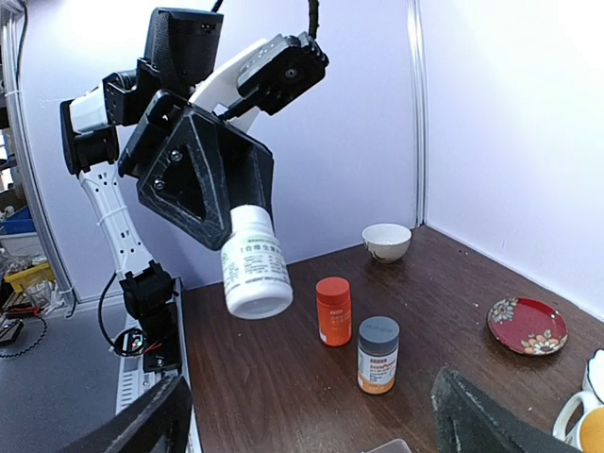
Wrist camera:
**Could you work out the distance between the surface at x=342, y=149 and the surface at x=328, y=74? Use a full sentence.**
The surface at x=342, y=149 and the surface at x=328, y=74 sit about 19.7 cm from each other.

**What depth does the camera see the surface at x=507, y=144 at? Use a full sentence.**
The surface at x=507, y=144 sits 61.6 cm from the camera.

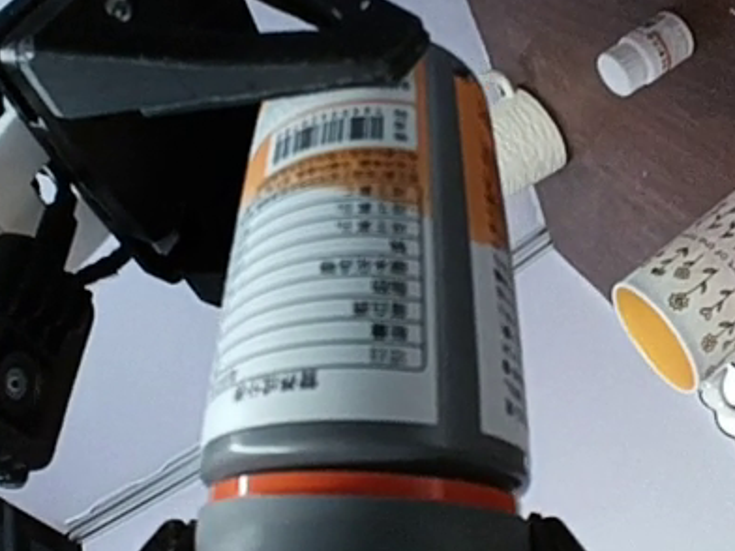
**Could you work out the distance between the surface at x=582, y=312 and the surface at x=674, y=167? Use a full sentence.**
The surface at x=582, y=312 and the surface at x=674, y=167 sit about 43.2 cm from each other.

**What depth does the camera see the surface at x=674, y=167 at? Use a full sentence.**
The surface at x=674, y=167 sits 45.6 cm from the camera.

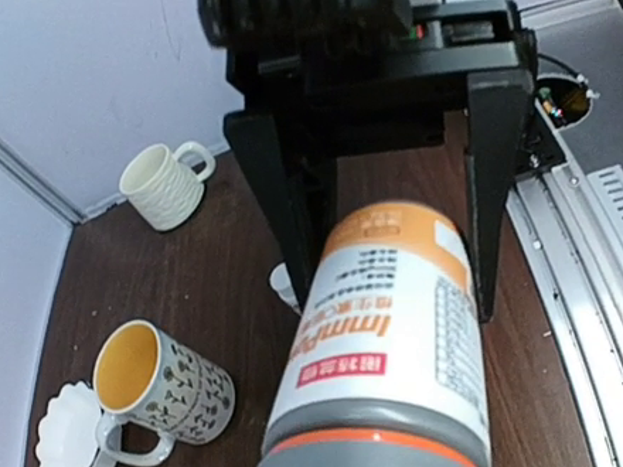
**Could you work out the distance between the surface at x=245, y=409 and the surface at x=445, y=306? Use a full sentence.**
The surface at x=245, y=409 and the surface at x=445, y=306 sit about 39.0 cm from each other.

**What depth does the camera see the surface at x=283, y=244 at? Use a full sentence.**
The surface at x=283, y=244 sits 16.1 cm from the camera.

